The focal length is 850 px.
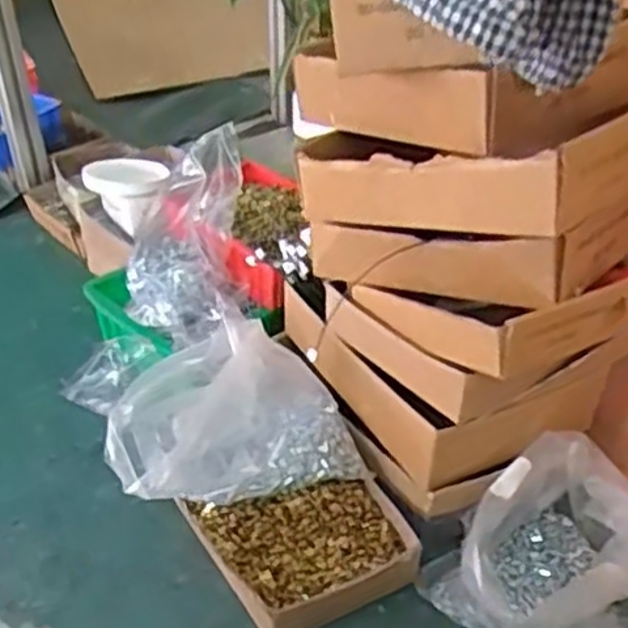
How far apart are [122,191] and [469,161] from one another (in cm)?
49.4

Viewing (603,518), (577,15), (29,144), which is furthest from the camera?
(29,144)

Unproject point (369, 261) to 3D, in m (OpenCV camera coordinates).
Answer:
(0.040, -0.037, 0.669)

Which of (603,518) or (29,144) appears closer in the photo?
(603,518)

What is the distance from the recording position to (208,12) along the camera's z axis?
59.91 inches

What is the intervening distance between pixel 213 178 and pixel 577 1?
0.539m

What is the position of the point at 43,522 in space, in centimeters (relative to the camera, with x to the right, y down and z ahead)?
(-24.9, 19.1, 74.2)

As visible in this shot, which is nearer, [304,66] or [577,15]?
[577,15]

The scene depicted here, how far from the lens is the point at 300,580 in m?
0.650

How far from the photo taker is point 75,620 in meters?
0.657

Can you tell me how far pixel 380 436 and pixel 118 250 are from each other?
19.59 inches

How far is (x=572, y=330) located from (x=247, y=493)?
283 millimetres

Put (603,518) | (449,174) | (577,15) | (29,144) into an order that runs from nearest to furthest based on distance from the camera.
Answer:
(577,15) < (449,174) < (603,518) < (29,144)

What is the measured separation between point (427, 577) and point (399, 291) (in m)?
0.243

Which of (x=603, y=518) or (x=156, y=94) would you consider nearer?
(x=603, y=518)

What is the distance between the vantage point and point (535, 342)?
23.49 inches

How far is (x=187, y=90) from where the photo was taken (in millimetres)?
1509

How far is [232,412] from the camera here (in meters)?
0.683

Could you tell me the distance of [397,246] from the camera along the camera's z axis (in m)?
0.646

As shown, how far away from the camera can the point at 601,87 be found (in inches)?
25.23

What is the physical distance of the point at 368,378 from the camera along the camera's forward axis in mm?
700

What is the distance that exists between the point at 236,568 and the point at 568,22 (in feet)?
1.414

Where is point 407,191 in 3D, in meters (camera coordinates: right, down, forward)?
(0.063, -0.082, 0.630)
